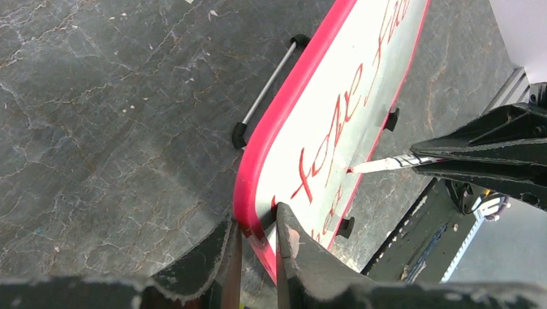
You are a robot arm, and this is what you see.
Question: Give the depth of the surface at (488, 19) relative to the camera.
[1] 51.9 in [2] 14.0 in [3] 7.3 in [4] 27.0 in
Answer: 4

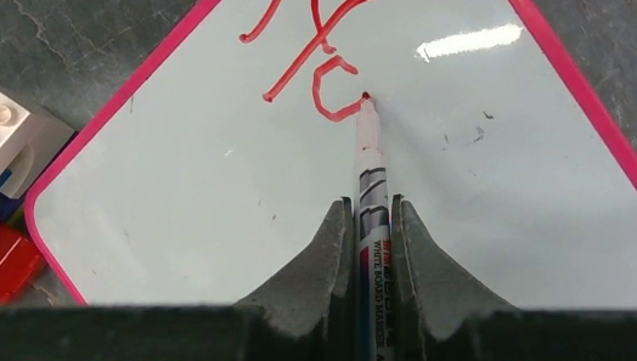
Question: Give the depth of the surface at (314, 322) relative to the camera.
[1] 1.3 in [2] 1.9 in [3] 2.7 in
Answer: 3

